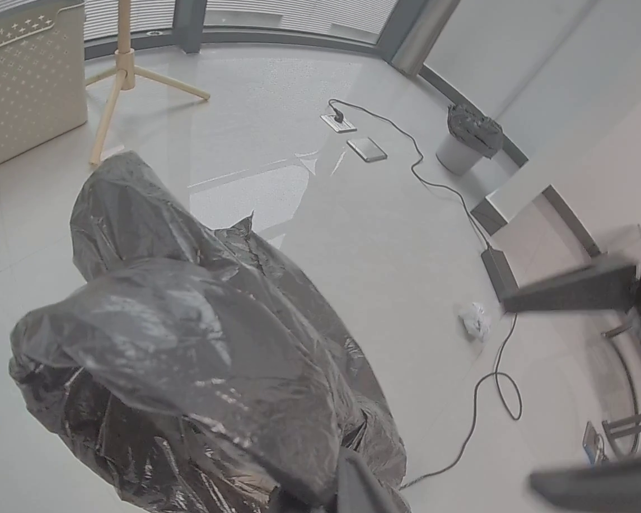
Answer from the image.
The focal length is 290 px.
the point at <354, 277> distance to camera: 71 centimetres.
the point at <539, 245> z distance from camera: 128 centimetres.
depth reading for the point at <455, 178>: 124 centimetres.
